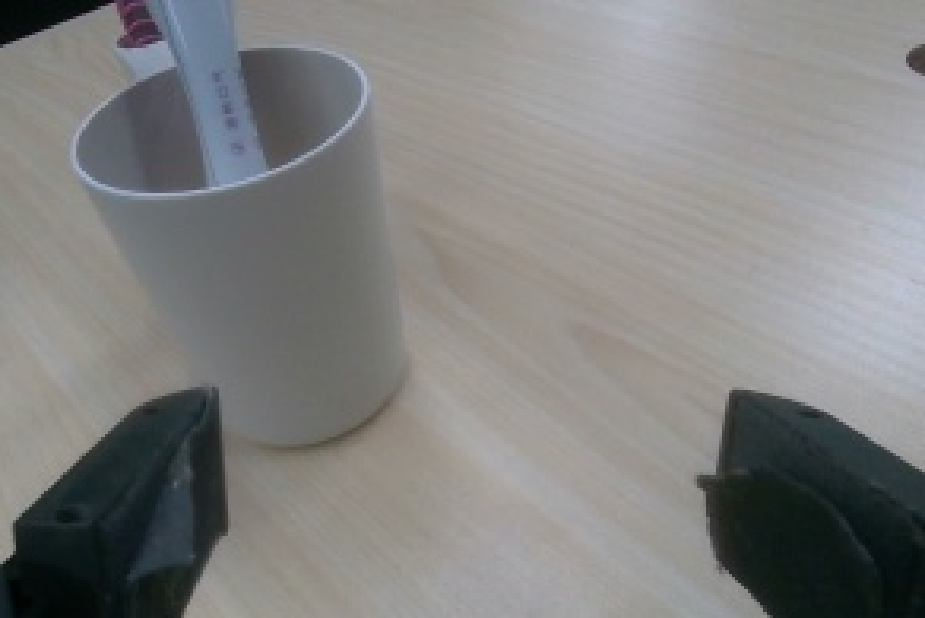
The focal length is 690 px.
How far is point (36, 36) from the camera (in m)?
0.513
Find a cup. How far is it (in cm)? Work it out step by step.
Location: (251, 270)
Endpoints: (132, 266), (389, 232)
Size in pixels = sqrt((389 - 132)^2 + (266 - 232)^2) = 259 px
Real size: about 6.7 cm
Distance = focal length * real size / size in pixels = 690 * 6.7 / 259 = 17.8 cm
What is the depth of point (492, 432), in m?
0.215
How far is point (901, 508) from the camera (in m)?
0.067
